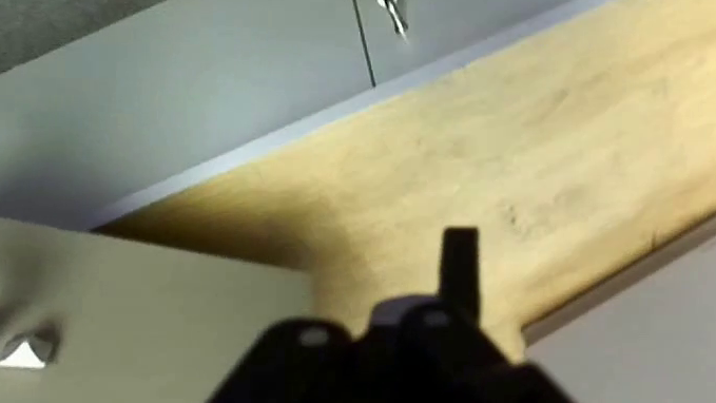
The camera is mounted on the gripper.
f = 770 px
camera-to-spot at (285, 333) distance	12.4 cm.
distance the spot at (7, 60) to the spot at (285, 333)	149.0 cm.
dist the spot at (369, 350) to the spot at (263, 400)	2.4 cm.
